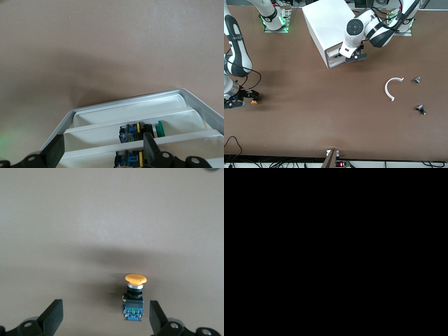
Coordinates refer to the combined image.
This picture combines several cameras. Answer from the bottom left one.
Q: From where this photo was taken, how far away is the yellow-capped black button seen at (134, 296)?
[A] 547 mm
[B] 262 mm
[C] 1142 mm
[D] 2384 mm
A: [B] 262 mm
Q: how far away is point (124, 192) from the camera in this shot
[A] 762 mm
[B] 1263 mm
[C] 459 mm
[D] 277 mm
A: [D] 277 mm
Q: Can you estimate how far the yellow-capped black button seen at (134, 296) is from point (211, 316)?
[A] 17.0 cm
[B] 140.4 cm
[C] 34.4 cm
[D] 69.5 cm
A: [A] 17.0 cm
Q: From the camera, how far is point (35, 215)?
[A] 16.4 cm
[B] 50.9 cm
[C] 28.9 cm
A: [C] 28.9 cm
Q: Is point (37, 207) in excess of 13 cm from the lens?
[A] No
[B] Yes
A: [B] Yes
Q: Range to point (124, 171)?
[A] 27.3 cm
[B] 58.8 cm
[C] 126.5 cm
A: [A] 27.3 cm
